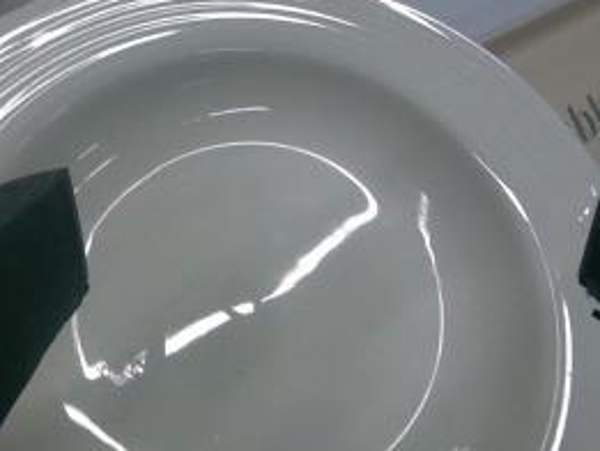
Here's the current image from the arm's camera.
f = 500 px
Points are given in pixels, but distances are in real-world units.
Query: Distance, the spot at (x=424, y=150) to the spot at (x=550, y=217)? Reply in plain English.
Result: roughly 1.8 inches
Query: Distance, the spot at (x=587, y=350) to the spot at (x=88, y=235)? Reply in plain English.
Result: roughly 5.7 inches
Query: Distance, the spot at (x=539, y=54) to the spot at (x=228, y=157)? Reply in plain English.
Result: roughly 6.0 inches
Query: I want to know how far the spot at (x=424, y=150) is from the camera. Reply in plain English.
Result: The depth is 6.6 inches.
Query: What's the distance from my viewpoint to the spot at (x=88, y=185)? Reply in plain English.
Result: It's roughly 6.0 inches from the lens.
Query: Which of these is closer to the viewer: the spot at (x=539, y=54) or the spot at (x=228, y=157)? Reply in plain English.
Result: That would be the spot at (x=228, y=157).
Query: What is the distance between the camera and the spot at (x=88, y=235)? Reply in plain English.
Result: The depth is 5.8 inches.
